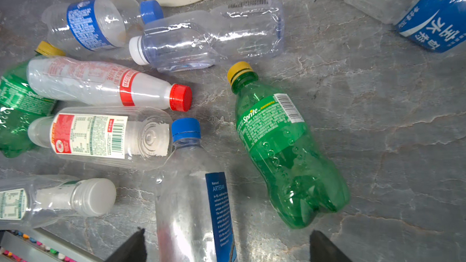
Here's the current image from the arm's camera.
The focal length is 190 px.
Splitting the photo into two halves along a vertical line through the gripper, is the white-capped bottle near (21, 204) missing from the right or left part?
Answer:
Right.
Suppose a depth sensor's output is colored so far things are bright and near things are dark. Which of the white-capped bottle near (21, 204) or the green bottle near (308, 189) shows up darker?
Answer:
The green bottle.
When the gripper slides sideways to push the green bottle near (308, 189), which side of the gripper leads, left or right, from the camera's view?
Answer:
Right.
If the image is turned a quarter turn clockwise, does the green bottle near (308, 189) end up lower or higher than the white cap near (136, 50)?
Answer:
Lower.
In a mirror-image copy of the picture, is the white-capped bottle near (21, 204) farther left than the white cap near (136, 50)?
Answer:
No.
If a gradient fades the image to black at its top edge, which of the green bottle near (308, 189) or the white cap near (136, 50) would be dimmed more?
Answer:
The white cap.
